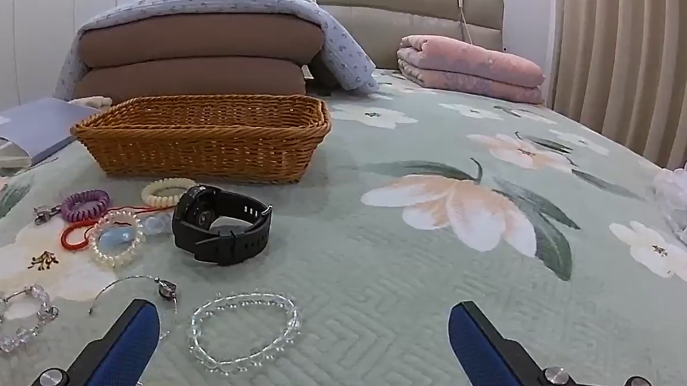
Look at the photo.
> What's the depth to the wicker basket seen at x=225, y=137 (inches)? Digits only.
12
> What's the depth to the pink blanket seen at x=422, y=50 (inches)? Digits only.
50
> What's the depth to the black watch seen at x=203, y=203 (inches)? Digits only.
10
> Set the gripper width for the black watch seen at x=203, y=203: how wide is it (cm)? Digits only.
7
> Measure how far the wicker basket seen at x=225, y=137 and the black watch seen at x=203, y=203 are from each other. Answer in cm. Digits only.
8
